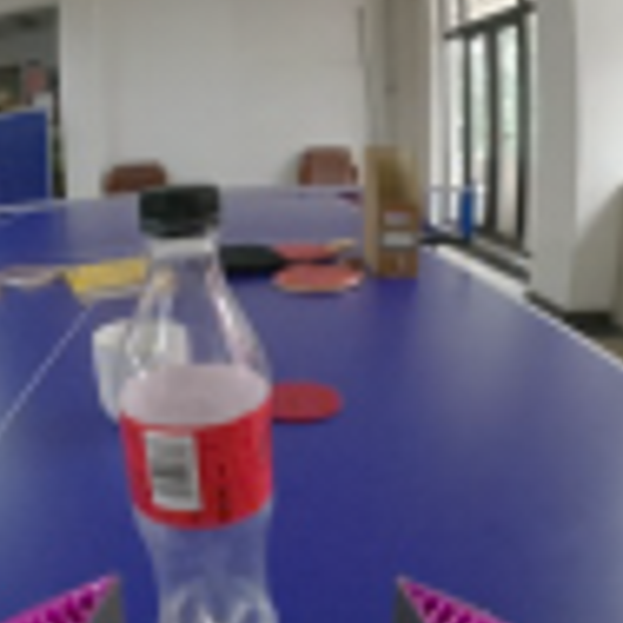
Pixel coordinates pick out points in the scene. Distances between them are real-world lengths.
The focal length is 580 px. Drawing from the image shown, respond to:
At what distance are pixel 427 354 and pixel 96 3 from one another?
22.011ft

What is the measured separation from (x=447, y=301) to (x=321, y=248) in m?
0.481

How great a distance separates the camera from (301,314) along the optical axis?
923mm

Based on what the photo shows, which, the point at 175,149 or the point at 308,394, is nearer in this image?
the point at 308,394

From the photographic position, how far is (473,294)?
3.407ft

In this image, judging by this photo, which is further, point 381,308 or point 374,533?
point 381,308

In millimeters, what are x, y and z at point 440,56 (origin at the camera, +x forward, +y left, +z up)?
(5946, -1481, 2872)

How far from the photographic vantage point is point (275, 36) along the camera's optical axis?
6373 millimetres

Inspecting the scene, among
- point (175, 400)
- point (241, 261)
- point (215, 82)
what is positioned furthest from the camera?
point (215, 82)

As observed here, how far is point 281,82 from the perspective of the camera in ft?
21.485

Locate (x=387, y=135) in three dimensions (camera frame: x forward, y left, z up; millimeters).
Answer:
(6940, -966, 2187)

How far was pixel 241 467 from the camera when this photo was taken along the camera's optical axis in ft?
0.727

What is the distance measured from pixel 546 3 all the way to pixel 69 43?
512.1 centimetres

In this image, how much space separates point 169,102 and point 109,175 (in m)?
1.117

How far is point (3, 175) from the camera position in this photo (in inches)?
241.42

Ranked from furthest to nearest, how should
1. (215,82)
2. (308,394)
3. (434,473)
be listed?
1. (215,82)
2. (308,394)
3. (434,473)

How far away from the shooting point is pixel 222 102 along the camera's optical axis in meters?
6.498

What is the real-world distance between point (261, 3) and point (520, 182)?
3.757m

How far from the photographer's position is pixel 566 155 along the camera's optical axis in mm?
3161

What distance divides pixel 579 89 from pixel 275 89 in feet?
14.188

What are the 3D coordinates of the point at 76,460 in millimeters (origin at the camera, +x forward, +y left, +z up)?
(481, 212, -132)

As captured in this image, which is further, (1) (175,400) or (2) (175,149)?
(2) (175,149)

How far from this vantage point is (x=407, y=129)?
6.782 meters
